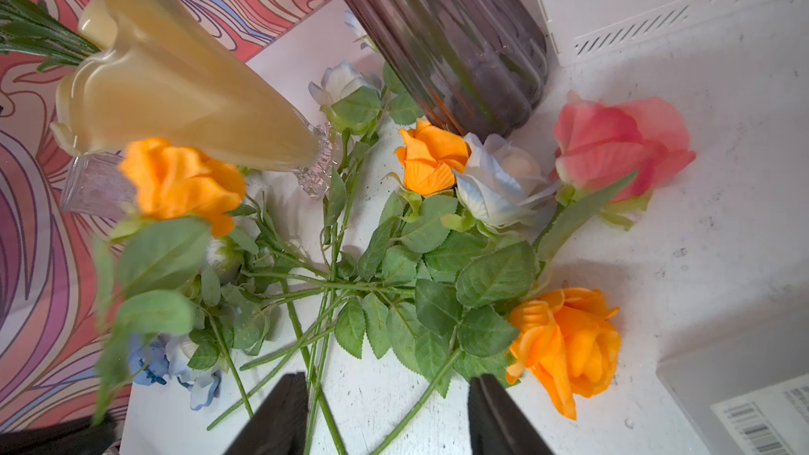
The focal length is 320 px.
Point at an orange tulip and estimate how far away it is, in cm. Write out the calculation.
Location: (431, 155)
Edge pixels: (412, 190), (441, 129)
Apparent size = sqrt((441 - 412)**2 + (190 - 129)**2) = 68 px
Real size ~ 5.3 cm
Distance from the camera = focal length * real size / apparent size = 320 * 5.3 / 68 = 24.9 cm
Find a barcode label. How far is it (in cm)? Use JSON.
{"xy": [764, 437], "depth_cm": 13.9}
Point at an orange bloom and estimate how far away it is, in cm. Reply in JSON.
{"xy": [566, 345], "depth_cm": 16.9}
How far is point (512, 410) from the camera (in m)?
0.075
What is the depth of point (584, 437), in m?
0.198
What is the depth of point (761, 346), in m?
0.146
